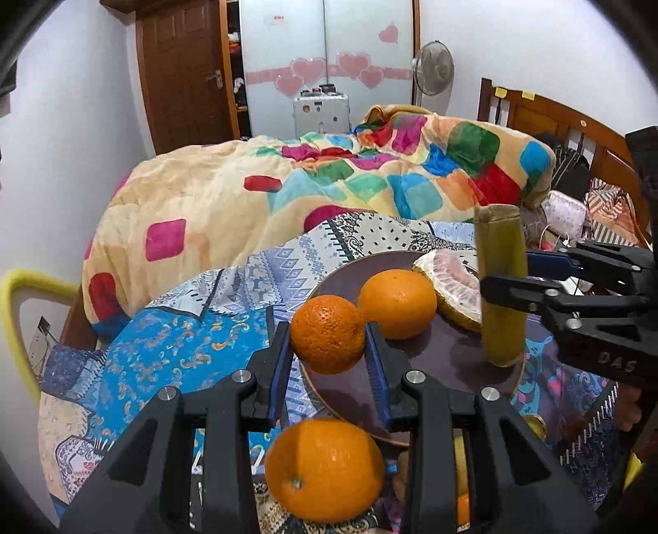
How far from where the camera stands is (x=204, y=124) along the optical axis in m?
1.908

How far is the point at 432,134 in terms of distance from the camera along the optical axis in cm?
63.8

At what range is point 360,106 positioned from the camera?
5.634 feet

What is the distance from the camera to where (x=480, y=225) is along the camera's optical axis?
126 mm

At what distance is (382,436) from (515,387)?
10.6cm

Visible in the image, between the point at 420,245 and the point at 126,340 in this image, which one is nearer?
the point at 126,340

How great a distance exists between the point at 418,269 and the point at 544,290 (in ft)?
0.497

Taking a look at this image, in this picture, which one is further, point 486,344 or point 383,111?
point 383,111

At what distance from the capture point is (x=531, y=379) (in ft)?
0.496

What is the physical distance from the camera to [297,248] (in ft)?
1.227

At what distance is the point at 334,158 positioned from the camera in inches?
26.40

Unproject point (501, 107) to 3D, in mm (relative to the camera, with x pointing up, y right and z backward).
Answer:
(942, 1030, -1027)

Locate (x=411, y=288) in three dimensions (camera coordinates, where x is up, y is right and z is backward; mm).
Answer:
(-17, 61, -180)

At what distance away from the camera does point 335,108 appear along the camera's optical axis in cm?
137.1

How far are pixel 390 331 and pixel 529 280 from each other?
10.4cm

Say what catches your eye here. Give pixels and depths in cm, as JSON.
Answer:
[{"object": "dark round plate", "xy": [432, 349], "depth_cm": 18.9}, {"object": "patterned cloth", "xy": [173, 349], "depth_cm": 19.6}]

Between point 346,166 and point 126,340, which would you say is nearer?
point 126,340

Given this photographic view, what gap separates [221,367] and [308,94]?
5.629 feet
